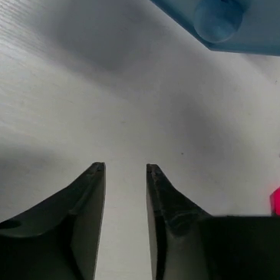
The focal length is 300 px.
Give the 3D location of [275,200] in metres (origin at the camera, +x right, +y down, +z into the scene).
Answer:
(0.185, 0.083, 0.412)

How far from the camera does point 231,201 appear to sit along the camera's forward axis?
0.362 metres

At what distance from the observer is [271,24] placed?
11.7cm

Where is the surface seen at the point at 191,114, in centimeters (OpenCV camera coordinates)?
(4.9, -2.4, 28.8)

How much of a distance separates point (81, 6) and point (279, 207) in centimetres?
35.9

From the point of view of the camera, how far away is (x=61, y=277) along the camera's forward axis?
68 millimetres

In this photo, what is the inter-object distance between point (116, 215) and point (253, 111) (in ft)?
0.628

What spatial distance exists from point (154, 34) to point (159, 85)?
0.137 ft

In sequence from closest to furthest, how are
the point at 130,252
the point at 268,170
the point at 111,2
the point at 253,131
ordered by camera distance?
1. the point at 111,2
2. the point at 130,252
3. the point at 253,131
4. the point at 268,170

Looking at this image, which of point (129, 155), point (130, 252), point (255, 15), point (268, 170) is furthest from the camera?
point (268, 170)

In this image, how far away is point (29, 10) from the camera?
187 millimetres

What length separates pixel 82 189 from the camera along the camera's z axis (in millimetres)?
106

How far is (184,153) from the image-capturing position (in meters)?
0.297

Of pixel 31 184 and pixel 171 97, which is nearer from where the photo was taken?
pixel 31 184

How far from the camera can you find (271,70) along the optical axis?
1.109ft

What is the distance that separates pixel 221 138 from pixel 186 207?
0.243m

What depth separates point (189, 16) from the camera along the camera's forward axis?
0.473ft

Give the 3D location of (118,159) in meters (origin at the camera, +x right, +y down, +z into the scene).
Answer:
(-0.018, 0.016, 0.255)

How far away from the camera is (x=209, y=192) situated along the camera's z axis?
0.333 meters

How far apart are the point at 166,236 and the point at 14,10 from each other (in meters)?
0.176

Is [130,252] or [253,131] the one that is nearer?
[130,252]

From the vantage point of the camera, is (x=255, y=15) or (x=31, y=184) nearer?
(x=255, y=15)

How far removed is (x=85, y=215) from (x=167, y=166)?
19.8cm
